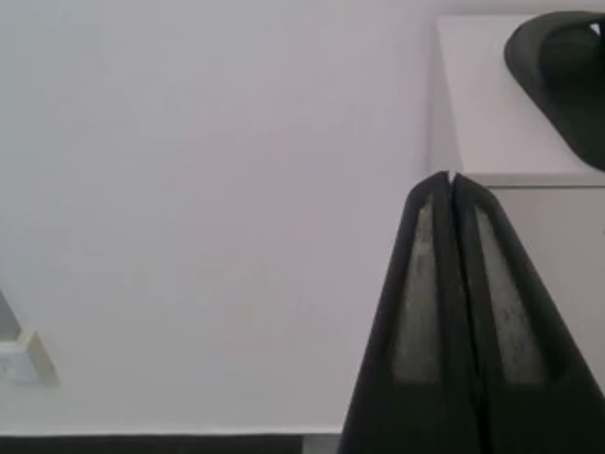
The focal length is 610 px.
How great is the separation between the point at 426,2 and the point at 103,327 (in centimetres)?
56.0

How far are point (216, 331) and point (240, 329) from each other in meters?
0.031

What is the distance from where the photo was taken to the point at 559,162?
0.317 metres

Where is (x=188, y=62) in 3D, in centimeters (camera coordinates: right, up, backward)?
(-10.4, 15.3, -58.9)

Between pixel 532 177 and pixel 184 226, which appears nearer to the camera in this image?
pixel 532 177

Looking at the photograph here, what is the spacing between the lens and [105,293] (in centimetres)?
77.7

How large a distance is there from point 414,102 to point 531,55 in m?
0.218

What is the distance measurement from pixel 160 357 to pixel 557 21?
0.661 m

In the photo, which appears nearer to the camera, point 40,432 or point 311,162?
point 311,162

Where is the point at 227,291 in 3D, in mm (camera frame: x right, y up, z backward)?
(-87, -77, -758)

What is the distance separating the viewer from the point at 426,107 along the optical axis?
58.6 cm

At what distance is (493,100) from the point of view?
1.246ft

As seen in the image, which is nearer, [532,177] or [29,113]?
[532,177]

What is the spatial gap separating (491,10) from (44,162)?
47.2cm

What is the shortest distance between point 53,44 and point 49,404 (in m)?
0.548

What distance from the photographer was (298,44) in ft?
1.857

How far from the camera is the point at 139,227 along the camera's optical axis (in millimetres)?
709

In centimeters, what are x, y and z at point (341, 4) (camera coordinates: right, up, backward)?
(3.6, 19.8, -54.1)

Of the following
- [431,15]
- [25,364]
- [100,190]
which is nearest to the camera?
[431,15]

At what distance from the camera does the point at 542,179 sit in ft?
1.028

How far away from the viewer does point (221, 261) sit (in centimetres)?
73.0

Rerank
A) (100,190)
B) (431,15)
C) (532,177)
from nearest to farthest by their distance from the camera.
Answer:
(532,177), (431,15), (100,190)

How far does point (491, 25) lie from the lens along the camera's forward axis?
498 millimetres
